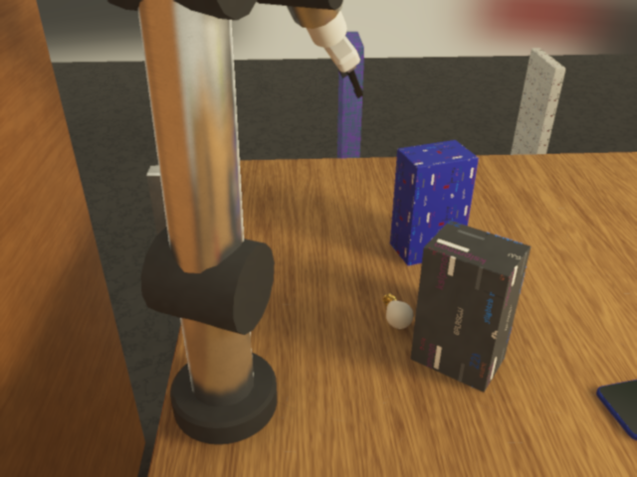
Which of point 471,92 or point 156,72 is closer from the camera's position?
point 156,72

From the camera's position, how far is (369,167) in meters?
1.207

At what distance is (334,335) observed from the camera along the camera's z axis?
2.602 feet

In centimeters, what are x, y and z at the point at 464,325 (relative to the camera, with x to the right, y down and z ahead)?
(16.6, 9.9, 67.9)

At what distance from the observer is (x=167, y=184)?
51.4 cm

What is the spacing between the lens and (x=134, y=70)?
459.4 cm

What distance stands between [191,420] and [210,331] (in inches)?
4.61

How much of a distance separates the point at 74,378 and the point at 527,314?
0.874 metres

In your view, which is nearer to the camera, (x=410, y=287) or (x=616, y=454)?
(x=616, y=454)

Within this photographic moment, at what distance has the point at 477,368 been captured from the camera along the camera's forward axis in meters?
0.697

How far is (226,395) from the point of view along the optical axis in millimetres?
639

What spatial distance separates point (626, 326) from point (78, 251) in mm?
1010

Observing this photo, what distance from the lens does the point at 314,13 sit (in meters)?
0.723

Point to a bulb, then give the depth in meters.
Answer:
(397,312), 0.783 meters

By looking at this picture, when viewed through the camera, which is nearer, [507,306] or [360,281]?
[507,306]

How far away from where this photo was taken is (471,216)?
104.9cm

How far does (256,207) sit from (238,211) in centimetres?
53.3

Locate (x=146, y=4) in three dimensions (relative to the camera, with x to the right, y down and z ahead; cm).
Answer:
(-12.6, -17.1, 43.6)
